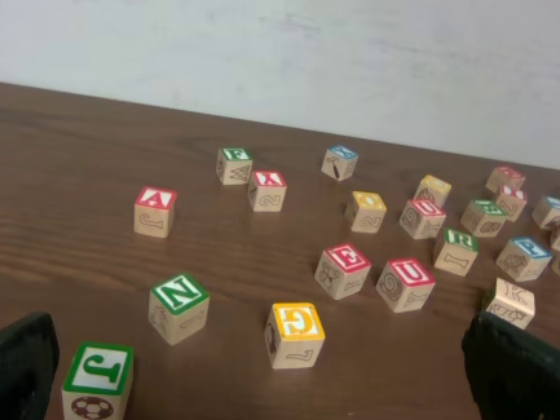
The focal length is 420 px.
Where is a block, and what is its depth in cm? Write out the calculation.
Location: (294, 334)
Opposite edges: (294, 303), (294, 367)
Size in pixels = 367 - 303 = 64 px
True size ≈ 4.1 cm
Distance from the camera = focal length · true size / size in pixels = 420 · 4.1 / 64 = 26.9 cm
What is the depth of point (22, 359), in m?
0.083
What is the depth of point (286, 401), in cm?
25.9
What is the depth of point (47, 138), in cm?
47.0
